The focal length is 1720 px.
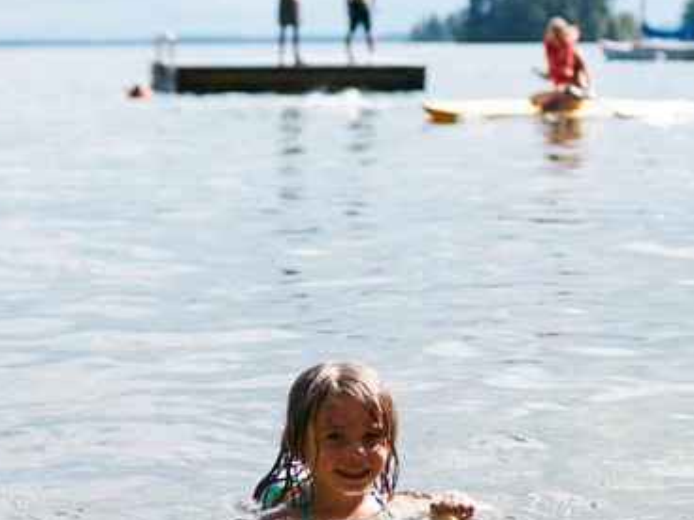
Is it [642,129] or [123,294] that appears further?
[642,129]

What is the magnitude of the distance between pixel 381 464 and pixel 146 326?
4493mm

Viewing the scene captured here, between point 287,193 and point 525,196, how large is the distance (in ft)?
7.77

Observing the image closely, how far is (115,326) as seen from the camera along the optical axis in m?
9.55

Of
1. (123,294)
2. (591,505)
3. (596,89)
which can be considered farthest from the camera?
(596,89)

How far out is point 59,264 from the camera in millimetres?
12262

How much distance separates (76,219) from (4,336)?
589cm

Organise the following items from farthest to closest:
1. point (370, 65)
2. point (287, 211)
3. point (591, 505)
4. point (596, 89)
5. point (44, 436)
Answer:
point (596, 89), point (370, 65), point (287, 211), point (44, 436), point (591, 505)

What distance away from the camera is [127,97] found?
46.2 m

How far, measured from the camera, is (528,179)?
18085mm

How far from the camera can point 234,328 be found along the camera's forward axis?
933cm

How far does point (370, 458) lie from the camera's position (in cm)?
513

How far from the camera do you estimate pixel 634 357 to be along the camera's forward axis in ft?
27.4

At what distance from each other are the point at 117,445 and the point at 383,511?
6.16 feet

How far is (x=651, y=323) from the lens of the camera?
30.4 ft

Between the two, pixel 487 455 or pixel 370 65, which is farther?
pixel 370 65

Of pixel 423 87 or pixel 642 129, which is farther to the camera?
pixel 423 87

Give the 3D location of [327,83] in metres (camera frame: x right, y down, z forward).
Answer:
(-0.43, -3.79, 36.88)

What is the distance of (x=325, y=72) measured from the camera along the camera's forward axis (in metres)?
36.4

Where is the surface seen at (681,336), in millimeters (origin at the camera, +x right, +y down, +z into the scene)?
(1728, 395, 8836)

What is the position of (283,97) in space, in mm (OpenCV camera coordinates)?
(-1383, -3573, 37609)

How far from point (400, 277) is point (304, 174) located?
7878 millimetres

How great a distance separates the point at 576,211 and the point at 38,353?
7100 mm
